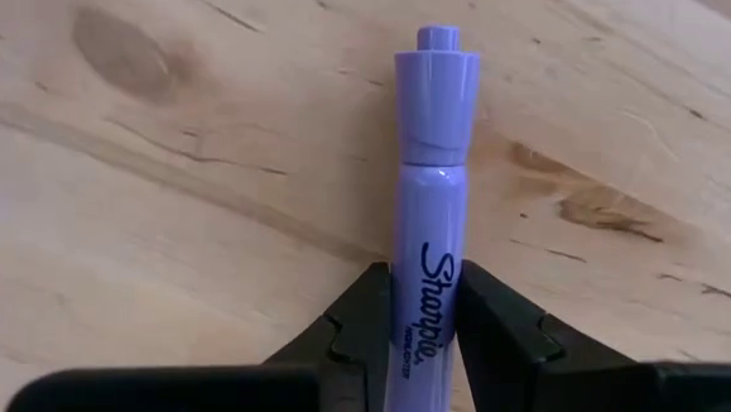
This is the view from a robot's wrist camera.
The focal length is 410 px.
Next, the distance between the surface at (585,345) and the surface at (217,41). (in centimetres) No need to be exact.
approximately 10 cm
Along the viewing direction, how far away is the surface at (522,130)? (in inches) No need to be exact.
approximately 4 in
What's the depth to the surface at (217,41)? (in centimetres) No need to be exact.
approximately 10 cm
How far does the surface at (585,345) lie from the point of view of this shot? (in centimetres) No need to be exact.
approximately 6 cm
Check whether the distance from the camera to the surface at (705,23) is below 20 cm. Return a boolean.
true
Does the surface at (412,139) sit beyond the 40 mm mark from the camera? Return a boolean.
true
